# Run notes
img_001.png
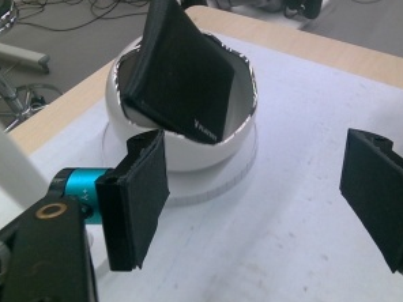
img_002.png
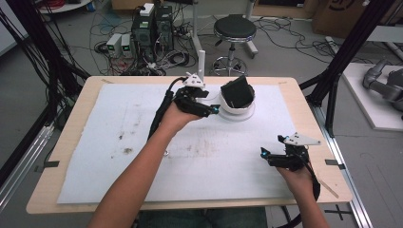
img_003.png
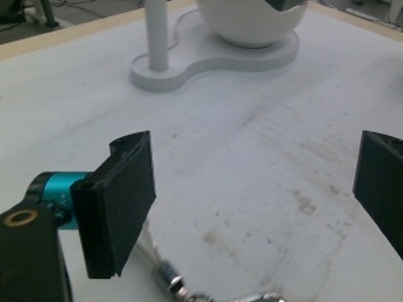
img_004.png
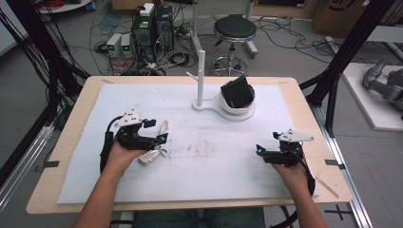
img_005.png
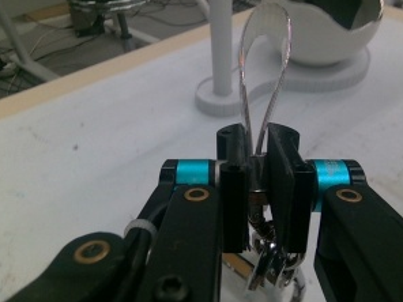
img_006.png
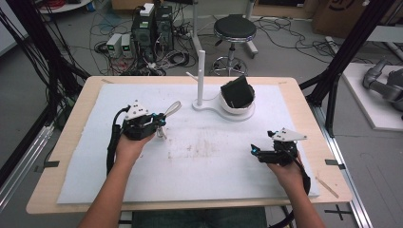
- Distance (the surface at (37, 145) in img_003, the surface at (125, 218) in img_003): 194 mm
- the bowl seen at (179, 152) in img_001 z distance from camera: 237 mm
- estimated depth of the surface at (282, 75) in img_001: 403 mm
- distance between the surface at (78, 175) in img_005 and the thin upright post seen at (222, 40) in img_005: 174 mm
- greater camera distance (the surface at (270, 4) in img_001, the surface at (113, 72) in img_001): The surface at (270, 4) in img_001
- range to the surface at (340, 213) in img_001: 264 mm
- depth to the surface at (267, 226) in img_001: 262 mm
